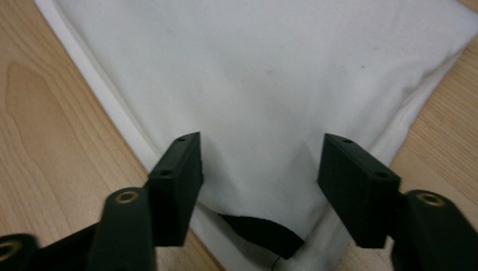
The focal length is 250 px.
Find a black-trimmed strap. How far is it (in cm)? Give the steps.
Location: (264, 233)
Endpoints: (231, 216), (296, 248)
Span in pixels = √((296 - 231)² + (248 - 216)²) = 72 px
Physical span ≈ 2.8 cm
Depth = focal length · physical span / span in pixels = 250 · 2.8 / 72 = 9.7 cm
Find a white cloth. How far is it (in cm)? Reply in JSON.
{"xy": [266, 73], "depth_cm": 13.0}
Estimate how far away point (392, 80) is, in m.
0.12
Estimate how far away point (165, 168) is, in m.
0.07
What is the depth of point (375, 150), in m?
0.11
